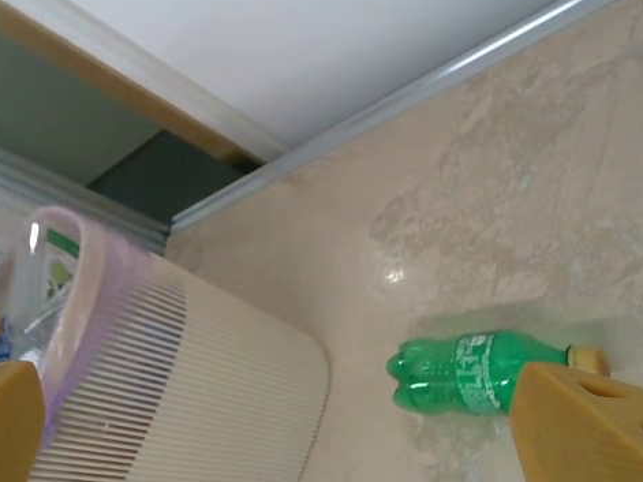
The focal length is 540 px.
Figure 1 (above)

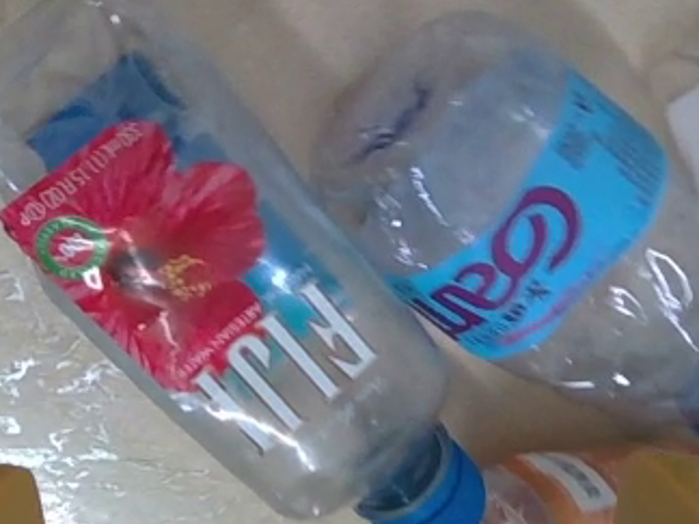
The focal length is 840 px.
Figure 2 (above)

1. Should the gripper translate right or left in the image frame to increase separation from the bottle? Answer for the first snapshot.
left
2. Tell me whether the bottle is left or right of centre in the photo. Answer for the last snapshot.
right
